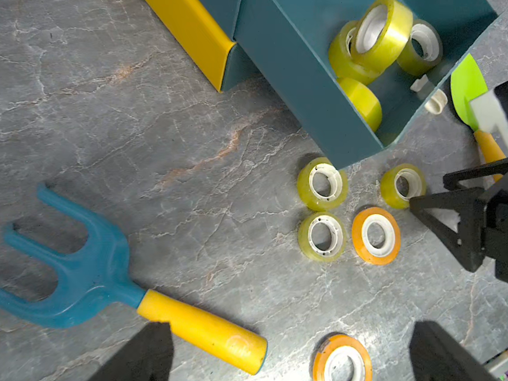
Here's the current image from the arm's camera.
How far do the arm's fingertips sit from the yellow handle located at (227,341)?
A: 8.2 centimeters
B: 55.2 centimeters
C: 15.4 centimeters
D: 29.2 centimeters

C

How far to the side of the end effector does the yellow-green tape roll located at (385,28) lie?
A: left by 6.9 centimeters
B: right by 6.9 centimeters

B

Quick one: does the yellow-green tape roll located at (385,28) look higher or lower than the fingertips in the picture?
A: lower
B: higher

B

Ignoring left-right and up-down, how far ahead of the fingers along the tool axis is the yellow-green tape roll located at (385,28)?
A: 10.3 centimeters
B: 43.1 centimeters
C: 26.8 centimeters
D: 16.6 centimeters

D

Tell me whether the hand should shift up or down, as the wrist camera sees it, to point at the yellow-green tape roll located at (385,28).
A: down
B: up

B

